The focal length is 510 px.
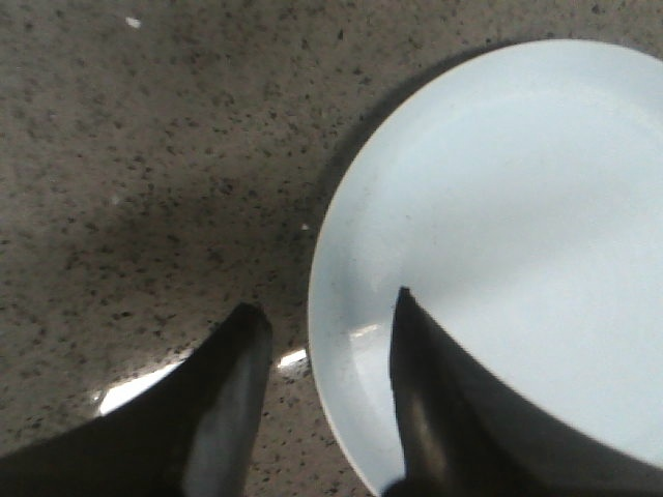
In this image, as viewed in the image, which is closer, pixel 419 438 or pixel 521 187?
pixel 419 438

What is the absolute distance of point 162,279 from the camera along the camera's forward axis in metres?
0.17

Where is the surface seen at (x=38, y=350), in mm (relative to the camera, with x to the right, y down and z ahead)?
(-96, 41, 168)

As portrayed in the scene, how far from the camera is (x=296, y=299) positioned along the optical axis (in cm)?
17.9

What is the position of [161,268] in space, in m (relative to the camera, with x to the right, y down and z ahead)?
(-0.058, 0.015, 0.172)

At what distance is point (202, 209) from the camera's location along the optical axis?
0.17 meters

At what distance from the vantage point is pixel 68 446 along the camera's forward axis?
0.220ft

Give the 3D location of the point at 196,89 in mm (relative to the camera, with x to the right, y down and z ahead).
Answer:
(-46, -46, 173)

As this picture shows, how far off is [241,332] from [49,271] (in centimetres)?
9.4

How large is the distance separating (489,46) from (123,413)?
166 mm

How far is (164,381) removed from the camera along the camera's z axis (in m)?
0.09

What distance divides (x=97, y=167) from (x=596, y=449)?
0.522 feet

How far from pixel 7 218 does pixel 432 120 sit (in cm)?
14.1

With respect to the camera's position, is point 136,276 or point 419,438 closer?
point 419,438

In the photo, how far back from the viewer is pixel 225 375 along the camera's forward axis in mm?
90

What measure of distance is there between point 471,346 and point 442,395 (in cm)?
10.3

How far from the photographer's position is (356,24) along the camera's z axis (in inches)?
6.98

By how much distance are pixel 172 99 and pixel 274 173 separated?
4.2 cm

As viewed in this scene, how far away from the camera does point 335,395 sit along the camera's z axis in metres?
0.17

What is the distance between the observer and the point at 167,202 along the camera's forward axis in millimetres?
172
